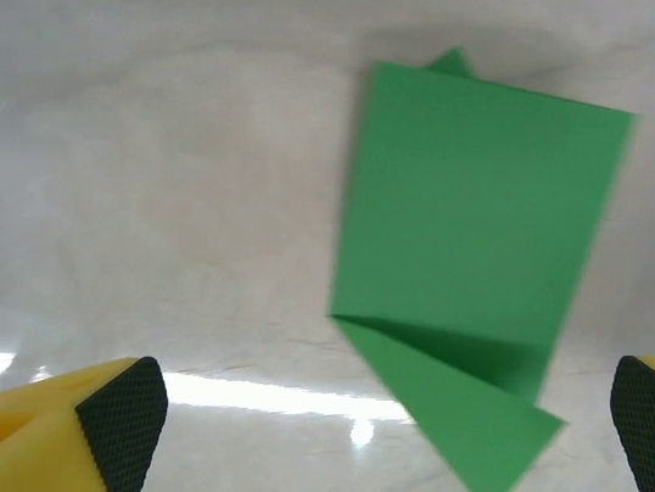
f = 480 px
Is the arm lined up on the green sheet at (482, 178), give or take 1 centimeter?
No

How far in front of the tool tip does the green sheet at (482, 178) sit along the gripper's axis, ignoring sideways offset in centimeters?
9 centimeters

